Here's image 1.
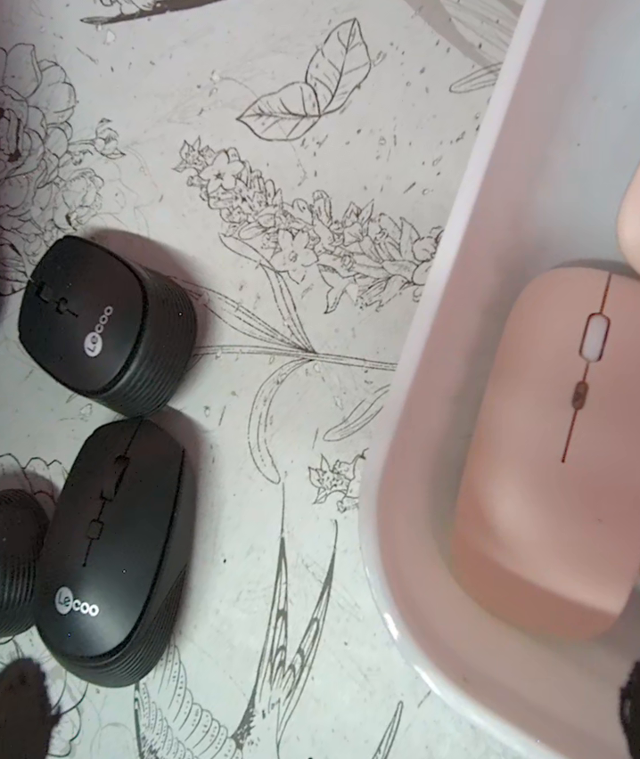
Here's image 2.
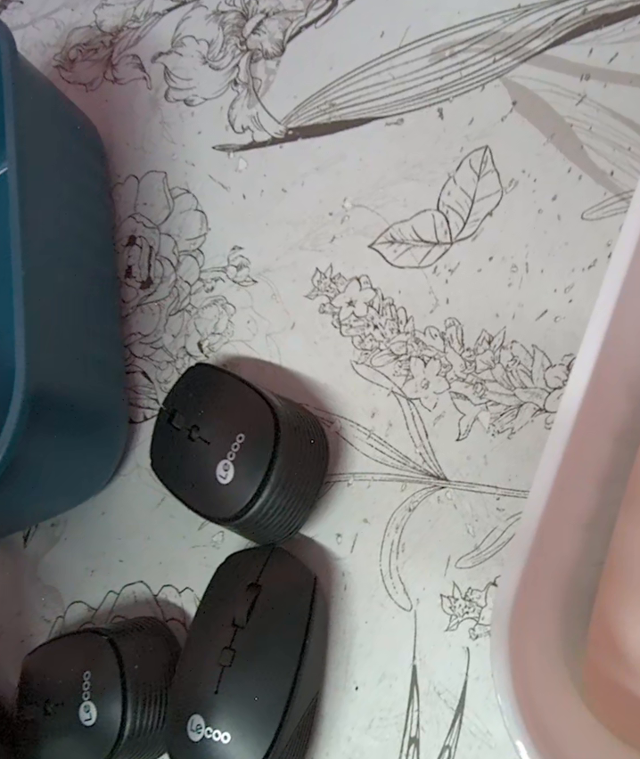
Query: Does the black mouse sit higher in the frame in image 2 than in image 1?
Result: no
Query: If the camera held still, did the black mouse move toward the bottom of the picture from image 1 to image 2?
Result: yes
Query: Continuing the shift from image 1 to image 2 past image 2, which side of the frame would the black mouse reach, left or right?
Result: right
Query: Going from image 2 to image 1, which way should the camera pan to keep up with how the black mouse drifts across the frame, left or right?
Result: left
